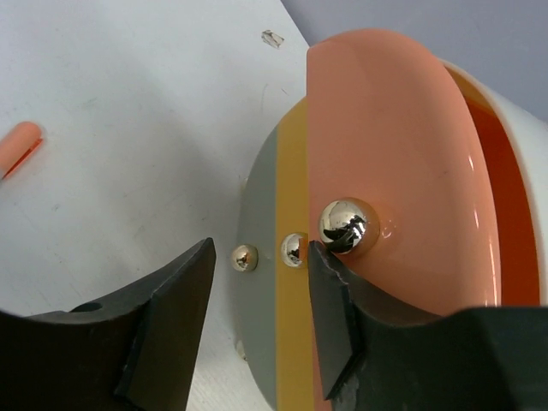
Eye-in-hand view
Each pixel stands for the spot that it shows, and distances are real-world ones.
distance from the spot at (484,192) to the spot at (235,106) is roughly 29.5 centimeters
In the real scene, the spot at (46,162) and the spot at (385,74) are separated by 25.8 centimeters, point to point.
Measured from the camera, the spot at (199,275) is 11.9 centimeters away.
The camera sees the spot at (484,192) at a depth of 10.9 centimeters.
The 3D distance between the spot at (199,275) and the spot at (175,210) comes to 19.9 centimeters.
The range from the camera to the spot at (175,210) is 30.6 centimeters.
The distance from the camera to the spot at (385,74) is 14.0 centimeters.
